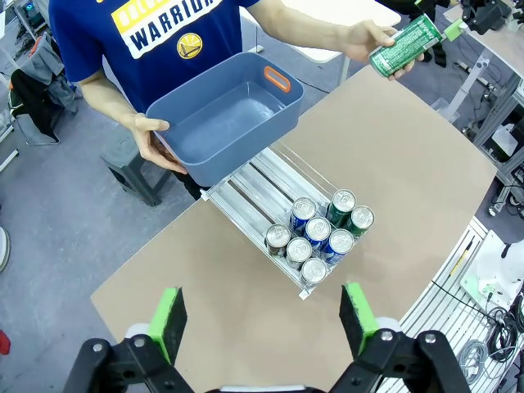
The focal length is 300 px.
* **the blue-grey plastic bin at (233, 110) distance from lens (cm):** 64
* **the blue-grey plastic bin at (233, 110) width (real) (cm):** 29
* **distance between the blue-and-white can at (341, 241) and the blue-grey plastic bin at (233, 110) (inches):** 15
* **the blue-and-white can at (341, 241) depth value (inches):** 23
